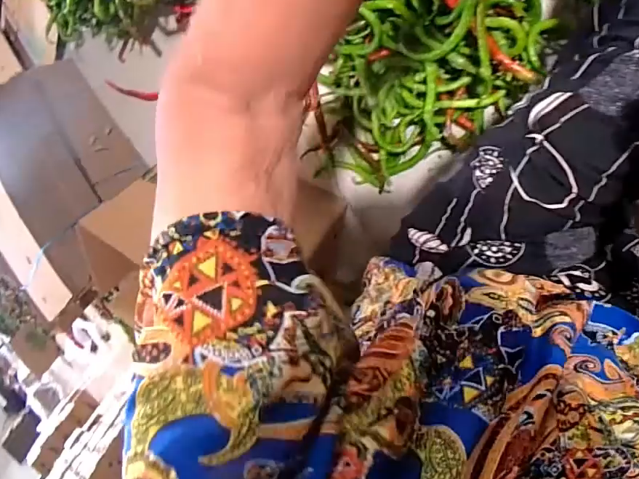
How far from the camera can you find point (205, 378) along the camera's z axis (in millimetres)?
164

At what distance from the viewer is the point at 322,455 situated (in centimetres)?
16.7

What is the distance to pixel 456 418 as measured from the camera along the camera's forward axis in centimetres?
19.5

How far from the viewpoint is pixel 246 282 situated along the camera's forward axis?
18.0cm

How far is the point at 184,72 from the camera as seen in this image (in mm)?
202

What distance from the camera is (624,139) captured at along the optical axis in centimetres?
25.1

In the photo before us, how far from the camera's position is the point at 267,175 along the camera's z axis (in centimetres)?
22.0

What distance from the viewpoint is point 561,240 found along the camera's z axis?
0.32 m

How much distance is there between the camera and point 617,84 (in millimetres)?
236
